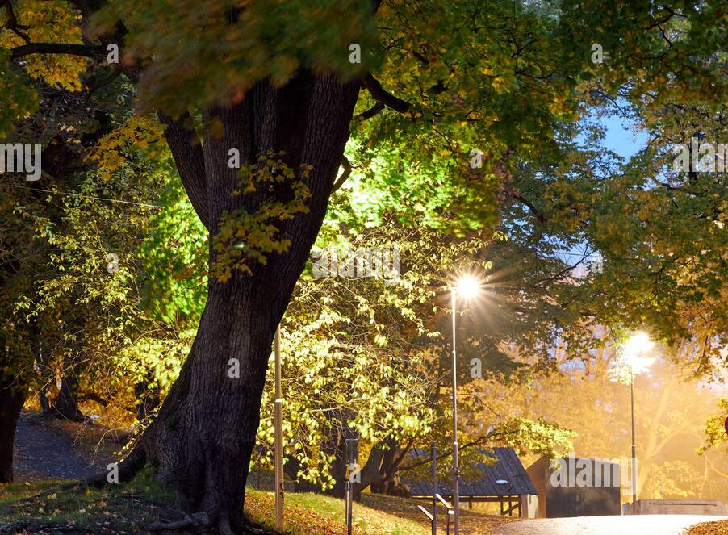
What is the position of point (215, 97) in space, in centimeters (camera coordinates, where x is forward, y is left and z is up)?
(1315, 168, 193)

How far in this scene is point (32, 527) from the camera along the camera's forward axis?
46.4ft

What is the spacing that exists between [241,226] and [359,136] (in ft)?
21.0

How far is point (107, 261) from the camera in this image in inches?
854

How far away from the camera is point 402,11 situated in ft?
52.6

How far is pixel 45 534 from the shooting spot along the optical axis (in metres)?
13.9

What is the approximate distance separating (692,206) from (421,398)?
8212mm

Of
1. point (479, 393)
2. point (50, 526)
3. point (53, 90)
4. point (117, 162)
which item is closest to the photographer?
point (50, 526)

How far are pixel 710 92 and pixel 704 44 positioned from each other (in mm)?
1100

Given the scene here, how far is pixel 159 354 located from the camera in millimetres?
21591

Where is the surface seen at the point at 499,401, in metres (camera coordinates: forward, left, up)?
(54.57, -6.44, -6.35)

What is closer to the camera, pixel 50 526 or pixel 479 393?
pixel 50 526

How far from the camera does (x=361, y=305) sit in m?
23.2

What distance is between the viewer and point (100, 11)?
13.8 metres

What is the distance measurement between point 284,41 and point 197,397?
5314 mm

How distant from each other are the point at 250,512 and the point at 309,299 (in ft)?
14.1

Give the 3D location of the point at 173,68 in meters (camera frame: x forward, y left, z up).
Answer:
(12.85, 2.12, 2.20)

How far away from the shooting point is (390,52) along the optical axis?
55.6ft

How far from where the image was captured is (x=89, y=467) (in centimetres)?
3788

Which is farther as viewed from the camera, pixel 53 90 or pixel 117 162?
pixel 53 90

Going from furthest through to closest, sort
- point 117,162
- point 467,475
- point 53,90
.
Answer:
point 467,475 → point 53,90 → point 117,162

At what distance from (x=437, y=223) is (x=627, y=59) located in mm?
6712

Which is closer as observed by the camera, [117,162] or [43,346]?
[117,162]
